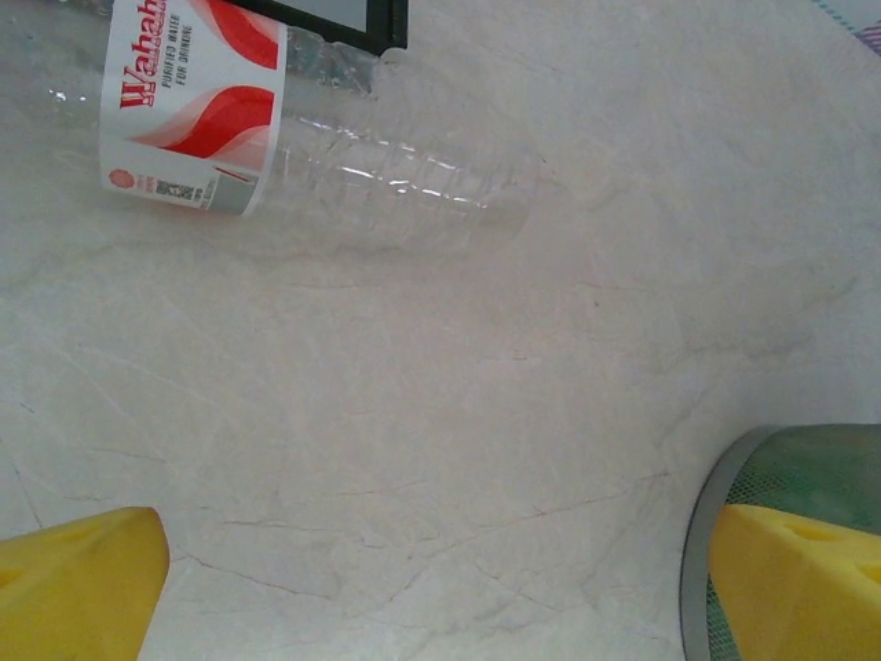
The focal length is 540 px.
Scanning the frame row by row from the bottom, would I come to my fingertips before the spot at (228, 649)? no
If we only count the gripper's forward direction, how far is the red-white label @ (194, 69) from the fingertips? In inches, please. about 4.2 inches
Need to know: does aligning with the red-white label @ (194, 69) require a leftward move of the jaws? yes
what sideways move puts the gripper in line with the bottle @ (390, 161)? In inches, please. left by 0.6 inches
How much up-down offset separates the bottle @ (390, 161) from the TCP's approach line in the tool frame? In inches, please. up by 1.6 inches
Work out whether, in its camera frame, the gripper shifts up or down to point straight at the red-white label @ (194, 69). up
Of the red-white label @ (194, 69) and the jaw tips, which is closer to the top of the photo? the red-white label @ (194, 69)
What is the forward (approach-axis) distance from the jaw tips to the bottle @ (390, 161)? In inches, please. about 5.4 inches
